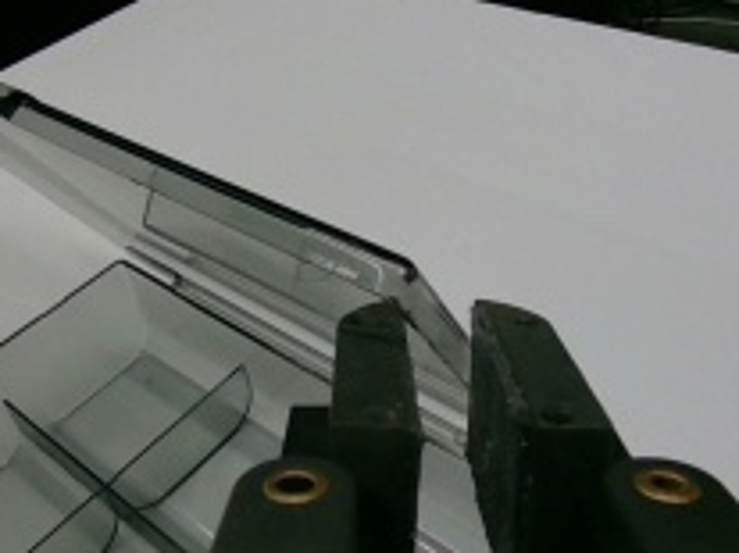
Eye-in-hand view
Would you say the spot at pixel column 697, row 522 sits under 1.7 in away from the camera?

no

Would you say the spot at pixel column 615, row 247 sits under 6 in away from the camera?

no

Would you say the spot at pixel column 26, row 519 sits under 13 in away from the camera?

yes

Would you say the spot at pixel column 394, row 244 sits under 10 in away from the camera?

no

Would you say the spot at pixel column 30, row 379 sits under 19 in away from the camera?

yes

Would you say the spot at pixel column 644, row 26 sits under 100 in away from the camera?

yes

